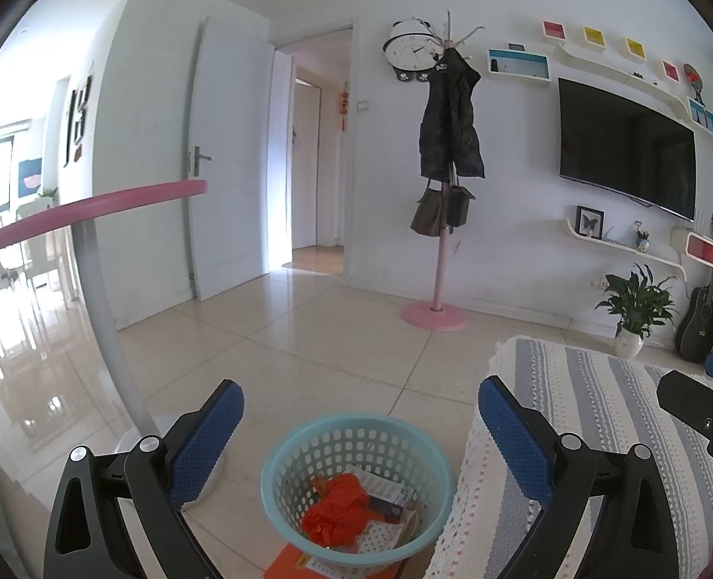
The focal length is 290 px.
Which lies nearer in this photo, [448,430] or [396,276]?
[448,430]

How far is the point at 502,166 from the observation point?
144.9 cm

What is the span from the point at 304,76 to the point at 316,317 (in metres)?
2.67

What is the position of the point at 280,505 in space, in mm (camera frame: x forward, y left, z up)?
(318, 107, -298)

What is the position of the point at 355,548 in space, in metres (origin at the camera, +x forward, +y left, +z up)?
(0.320, 0.004, -0.394)

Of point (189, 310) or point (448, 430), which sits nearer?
point (448, 430)

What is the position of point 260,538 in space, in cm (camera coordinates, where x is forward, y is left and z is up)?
(44.9, 21.7, -54.6)

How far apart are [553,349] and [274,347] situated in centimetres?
112.3

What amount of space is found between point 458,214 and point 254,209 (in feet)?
5.01

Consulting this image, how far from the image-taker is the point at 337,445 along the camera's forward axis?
463mm

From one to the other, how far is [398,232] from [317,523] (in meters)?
1.71

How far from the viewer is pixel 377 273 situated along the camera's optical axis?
6.532ft

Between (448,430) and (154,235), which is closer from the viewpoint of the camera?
(448,430)

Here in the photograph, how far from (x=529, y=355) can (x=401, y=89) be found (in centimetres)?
174.9

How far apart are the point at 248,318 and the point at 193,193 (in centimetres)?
117.9

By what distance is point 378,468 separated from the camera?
47.4cm

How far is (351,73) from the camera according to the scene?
5.380 ft

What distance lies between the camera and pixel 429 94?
44.53 inches

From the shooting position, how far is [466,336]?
1442 millimetres

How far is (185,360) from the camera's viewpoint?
1.13 metres

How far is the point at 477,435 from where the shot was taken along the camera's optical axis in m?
0.36

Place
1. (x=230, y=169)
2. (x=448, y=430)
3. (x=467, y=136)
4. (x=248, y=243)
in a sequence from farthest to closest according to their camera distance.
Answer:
(x=248, y=243) → (x=230, y=169) → (x=467, y=136) → (x=448, y=430)

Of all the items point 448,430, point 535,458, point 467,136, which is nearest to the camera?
point 535,458
